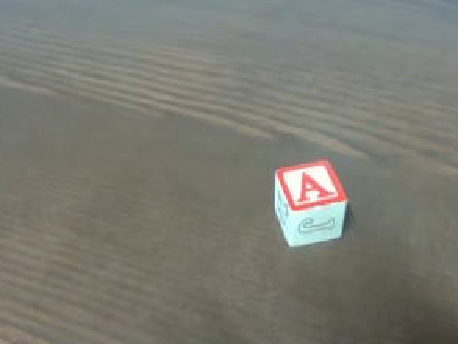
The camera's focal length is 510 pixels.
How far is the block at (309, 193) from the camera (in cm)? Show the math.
True size ≈ 4.1 cm
Opposite edges: (303, 165), (319, 241)
Size in the image = √((319 − 303)² + (241 − 165)²) = 78 px
Distance from the camera = focal length × true size ÷ size in the image = 510 × 4.1 ÷ 78 = 26.8 cm
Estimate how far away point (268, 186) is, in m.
0.297
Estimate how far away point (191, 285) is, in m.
0.251
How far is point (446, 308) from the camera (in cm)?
24.6
